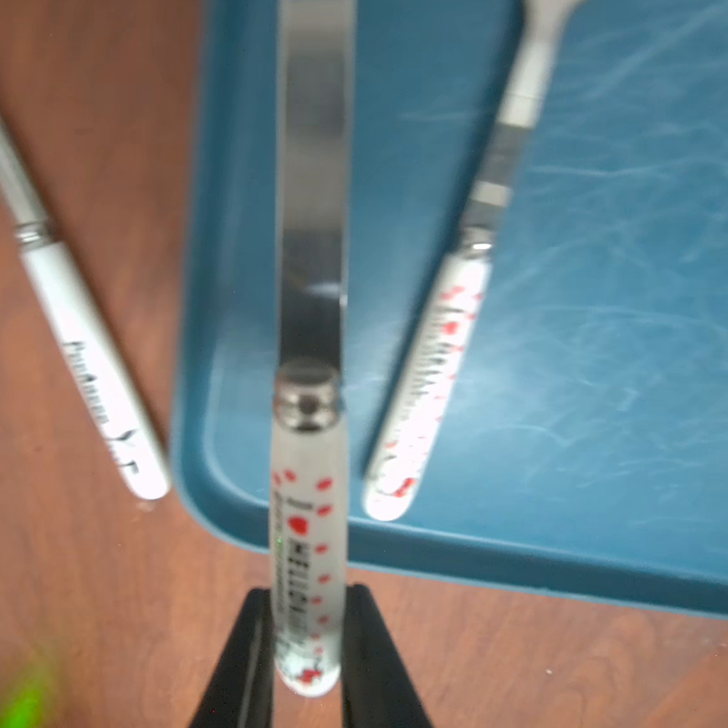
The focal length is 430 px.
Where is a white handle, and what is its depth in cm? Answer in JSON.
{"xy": [66, 300], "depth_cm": 11.1}
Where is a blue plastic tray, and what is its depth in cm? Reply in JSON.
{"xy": [684, 451], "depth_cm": 14.2}
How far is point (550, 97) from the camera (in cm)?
9.4
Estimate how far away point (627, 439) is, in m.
0.138
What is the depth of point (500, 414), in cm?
13.3
